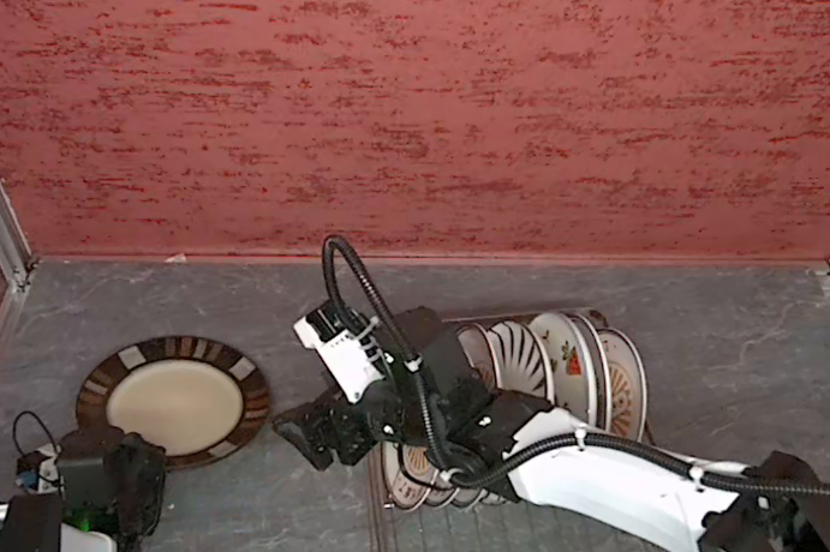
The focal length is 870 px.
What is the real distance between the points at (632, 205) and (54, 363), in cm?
80.7
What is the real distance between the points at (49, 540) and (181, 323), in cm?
67.2
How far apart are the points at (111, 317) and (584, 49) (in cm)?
70.4
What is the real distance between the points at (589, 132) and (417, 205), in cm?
25.1
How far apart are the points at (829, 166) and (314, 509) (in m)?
0.818
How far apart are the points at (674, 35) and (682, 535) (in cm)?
67.6
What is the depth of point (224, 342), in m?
1.144
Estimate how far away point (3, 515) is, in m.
0.569
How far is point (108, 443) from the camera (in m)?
0.788
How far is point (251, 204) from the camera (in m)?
1.195
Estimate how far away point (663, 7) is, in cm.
97.8
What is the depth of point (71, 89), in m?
1.064
